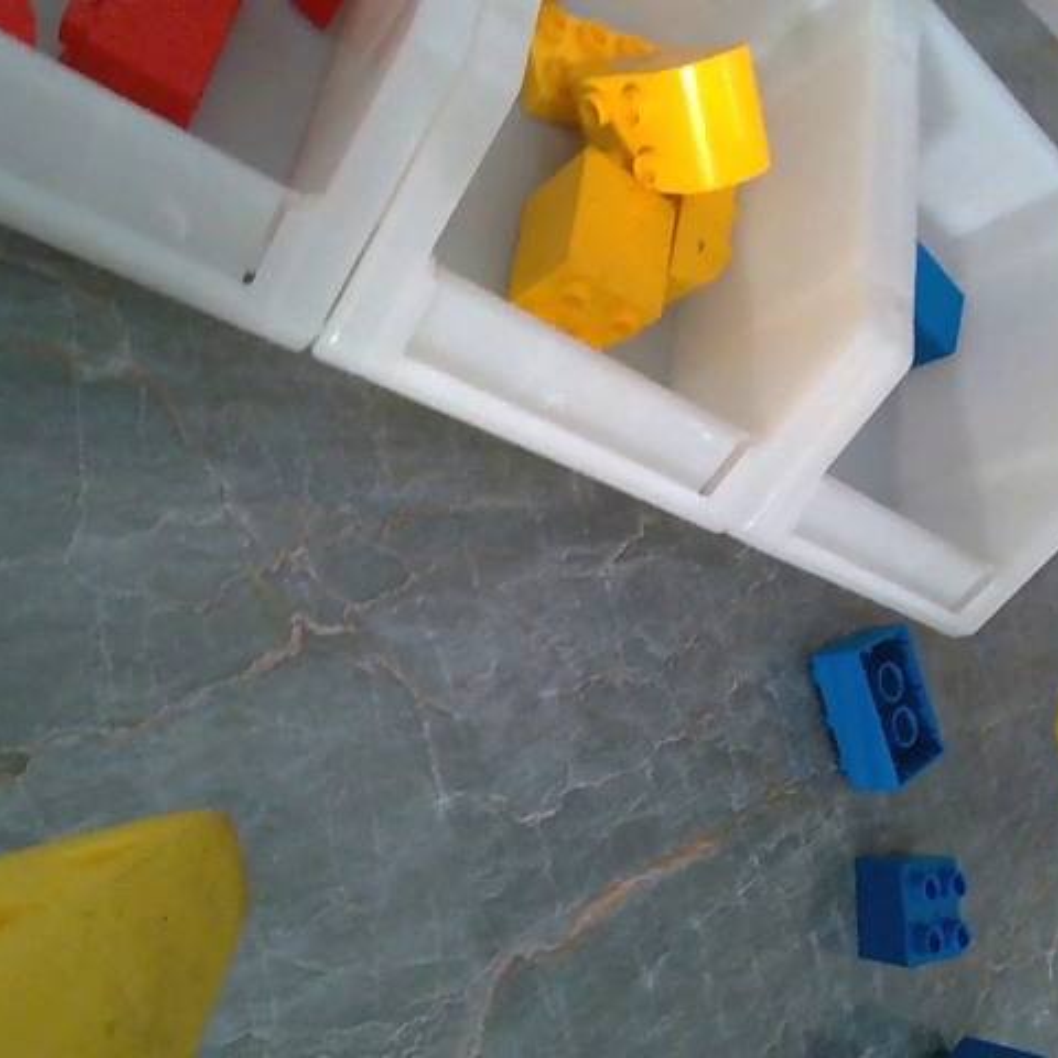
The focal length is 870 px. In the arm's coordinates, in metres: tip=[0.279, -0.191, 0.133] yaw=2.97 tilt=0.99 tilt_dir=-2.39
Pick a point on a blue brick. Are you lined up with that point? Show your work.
Blue brick: at (937, 296)
Going straight down, the gripper lands at: (278, 817)
Offset right in the image ≈ 0.214 m
Offset up in the image ≈ 0.185 m
Image right, in the arm's axes = (cos(yaw), sin(yaw)) = (cos(2.97), sin(2.97)) = (-0.985, 0.171)
Image up, in the arm's axes = (-sin(yaw), cos(yaw)) = (-0.171, -0.985)
Move = offset right × image right + offset up × image up = 0.214 × (-0.985, 0.171) + 0.185 × (-0.171, -0.985) = (-0.242, -0.146) m
Goal = tip + move = (0.279, -0.191) + (-0.242, -0.146) = (0.037, -0.337) m
Length of the move = √((-0.242)² + (-0.146)²) = 0.283 m
Lined up (within 0.02 m)? 0.283 ≥ 0.02, so no
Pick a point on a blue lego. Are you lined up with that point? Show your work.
Blue lego: at (869, 682)
Going straight down, the gripper lands at: (278, 817)
Offset right in the image ≈ 0.177 m
Offset up in the image ≈ 0.037 m
Image right, in the arm's axes = (cos(yaw), sin(yaw)) = (cos(2.97), sin(2.97)) = (-0.985, 0.171)
Image up, in the arm's axes = (-sin(yaw), cos(yaw)) = (-0.171, -0.985)
Move = offset right × image right + offset up × image up = 0.177 × (-0.985, 0.171) + 0.037 × (-0.171, -0.985) = (-0.181, -0.006) m
Goal = tip + move = (0.279, -0.191) + (-0.181, -0.006) = (0.098, -0.197) m
Length of the move = √((-0.181)² + (-0.006)²) = 0.181 m
Lined up (within 0.02 m)? 0.181 ≥ 0.02, so no
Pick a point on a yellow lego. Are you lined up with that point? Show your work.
Yellow lego: at (596, 236)
Going straight down, the gripper lands at: (278, 817)
Offset right in the image ≈ 0.053 m
Offset up in the image ≈ 0.142 m
Image right, in the arm's axes = (cos(yaw), sin(yaw)) = (cos(2.97), sin(2.97)) = (-0.985, 0.171)
Image up, in the arm's axes = (-sin(yaw), cos(yaw)) = (-0.171, -0.985)
Move = offset right × image right + offset up × image up = 0.053 × (-0.985, 0.171) + 0.142 × (-0.171, -0.985) = (-0.076, -0.131) m
Goal = tip + move = (0.279, -0.191) + (-0.076, -0.131) = (0.203, -0.322) m
Length of the move = √((-0.076)² + (-0.131)²) = 0.151 m
Lined up (within 0.02 m)? 0.151 ≥ 0.02, so no
